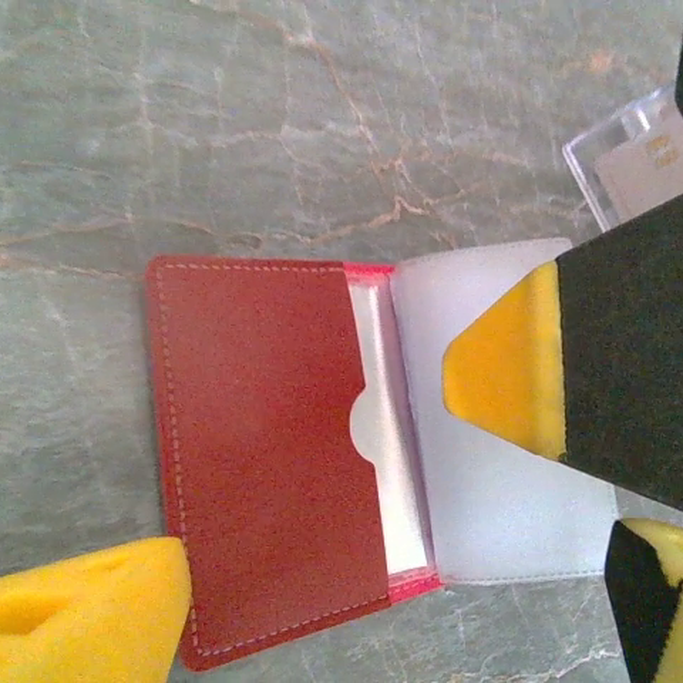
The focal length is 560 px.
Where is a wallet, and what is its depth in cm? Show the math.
Location: (327, 494)
Edge pixels: (360, 265), (400, 600)
Apparent size = √((400 - 360)² + (600 - 265)²) = 337 px
Actual size ≈ 10.4 cm
Depth = focal length × actual size / apparent size = 560 × 10.4 / 337 = 17.3 cm
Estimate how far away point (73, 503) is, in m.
0.135
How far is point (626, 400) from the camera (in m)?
0.088
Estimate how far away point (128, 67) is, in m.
0.164
